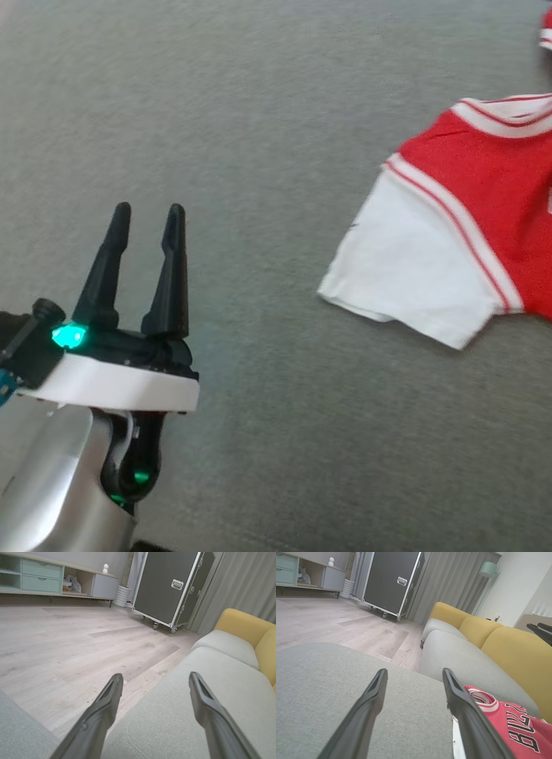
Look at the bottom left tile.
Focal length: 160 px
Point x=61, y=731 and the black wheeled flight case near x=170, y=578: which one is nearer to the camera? point x=61, y=731
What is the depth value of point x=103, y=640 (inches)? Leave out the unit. 64.6
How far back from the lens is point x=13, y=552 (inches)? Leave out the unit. 61.1
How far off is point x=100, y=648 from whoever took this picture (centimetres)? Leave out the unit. 147.0
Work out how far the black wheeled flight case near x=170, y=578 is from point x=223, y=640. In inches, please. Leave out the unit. 44.4
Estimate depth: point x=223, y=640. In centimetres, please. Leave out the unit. 161.0
